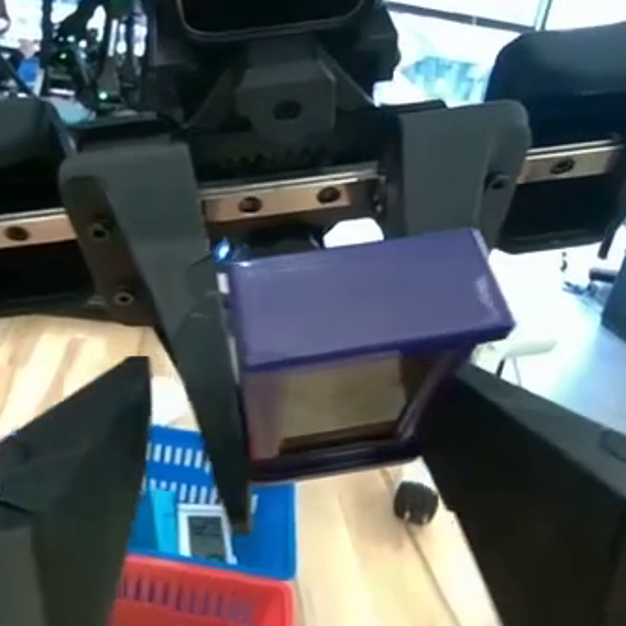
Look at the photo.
Input: The gripper tips — how far from the red basket located at (175, 595) (centimetres)? A rough figure will do.
Output: about 25 centimetres
Input: Robot, how far forward along the gripper's pointing direction is the blue basket located at (178, 465) from your fingertips (centimetres)? A rough figure will do.
Output: about 26 centimetres
Input: what in-plane offset gets the end effector aligned with the blue basket located at (178, 465) in the wrist cam view
I need it in centimetres. A rough figure will do.
Output: left 5 centimetres / down 21 centimetres
